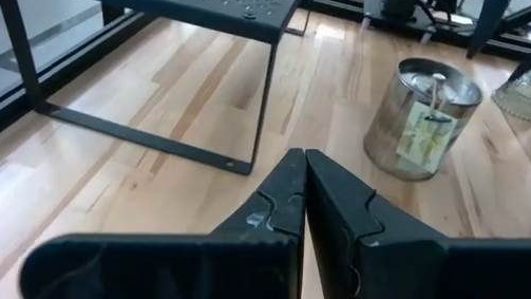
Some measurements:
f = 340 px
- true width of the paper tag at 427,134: 4.0 cm
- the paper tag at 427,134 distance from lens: 28.6 cm
